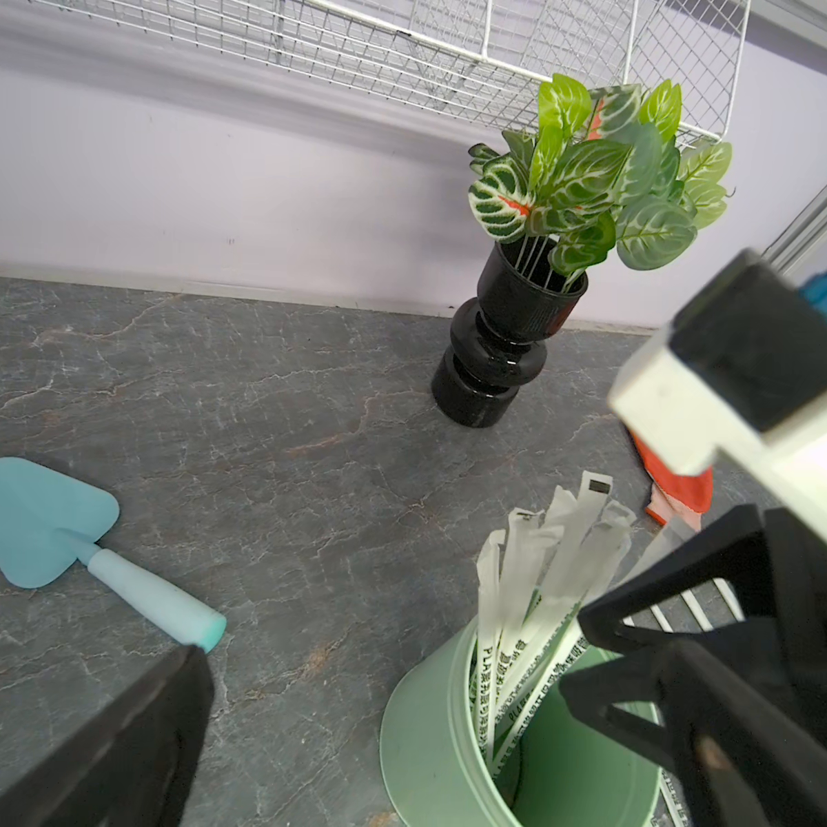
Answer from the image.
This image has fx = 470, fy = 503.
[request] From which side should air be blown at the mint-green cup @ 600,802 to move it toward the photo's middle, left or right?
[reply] right
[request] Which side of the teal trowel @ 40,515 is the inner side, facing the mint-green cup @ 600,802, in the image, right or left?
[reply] right
